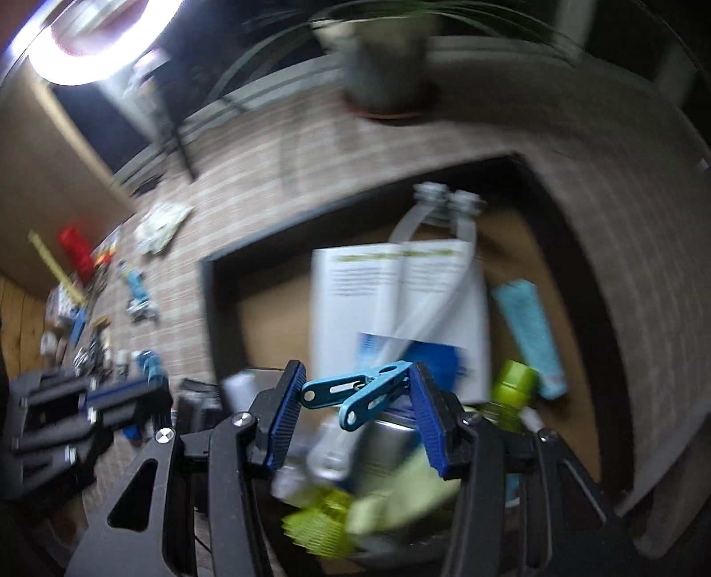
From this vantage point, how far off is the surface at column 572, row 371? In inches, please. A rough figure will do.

7

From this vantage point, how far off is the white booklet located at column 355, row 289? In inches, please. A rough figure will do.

8

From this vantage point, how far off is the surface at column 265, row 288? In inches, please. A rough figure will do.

10

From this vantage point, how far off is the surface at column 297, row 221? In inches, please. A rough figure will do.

8

